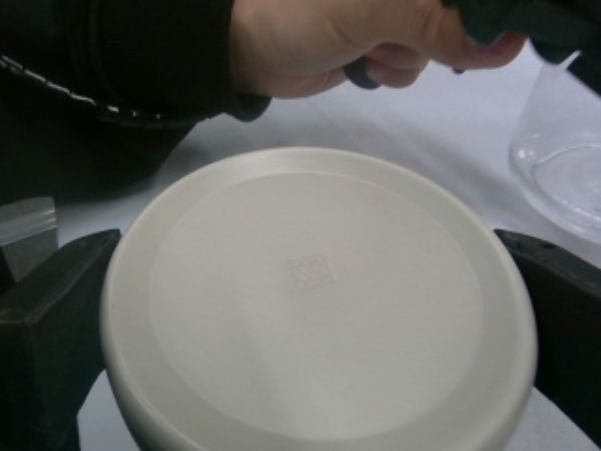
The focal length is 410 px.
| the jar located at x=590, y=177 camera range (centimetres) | 25.0 |
